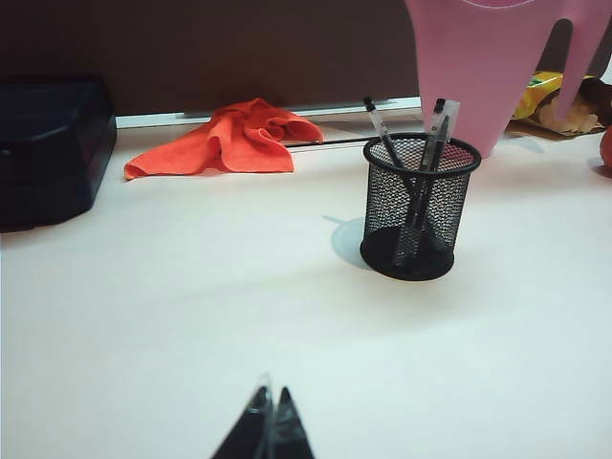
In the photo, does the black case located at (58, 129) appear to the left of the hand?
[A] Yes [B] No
A
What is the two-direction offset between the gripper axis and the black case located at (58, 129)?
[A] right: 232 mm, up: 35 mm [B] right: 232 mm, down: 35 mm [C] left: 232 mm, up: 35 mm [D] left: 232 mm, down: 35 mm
D
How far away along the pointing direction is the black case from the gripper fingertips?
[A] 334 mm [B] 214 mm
A
